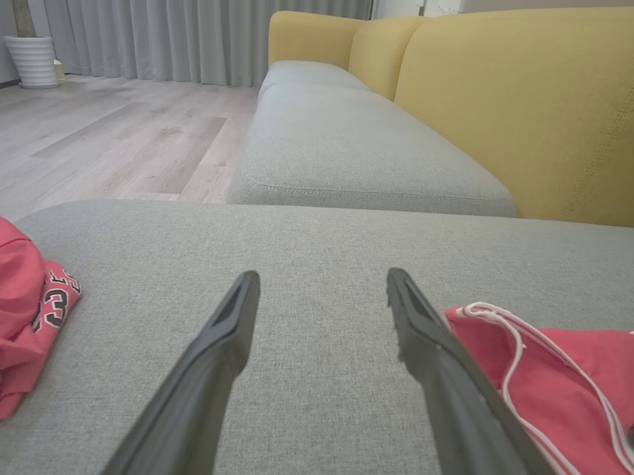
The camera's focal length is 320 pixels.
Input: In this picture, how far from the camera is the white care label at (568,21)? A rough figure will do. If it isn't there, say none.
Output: none
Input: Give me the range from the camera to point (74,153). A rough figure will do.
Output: About 146 centimetres.
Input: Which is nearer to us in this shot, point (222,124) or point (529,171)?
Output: Looks like point (529,171).
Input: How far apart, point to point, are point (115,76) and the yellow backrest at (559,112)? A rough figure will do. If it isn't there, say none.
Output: ~392 centimetres
